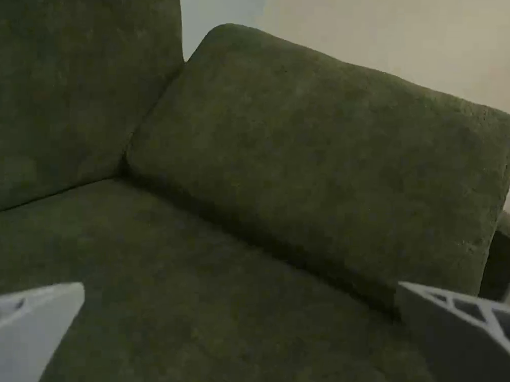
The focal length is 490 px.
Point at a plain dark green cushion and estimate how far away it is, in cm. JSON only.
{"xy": [367, 175], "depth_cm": 56.0}
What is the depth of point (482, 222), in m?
0.533
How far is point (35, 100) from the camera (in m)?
0.577
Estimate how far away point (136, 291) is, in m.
0.505
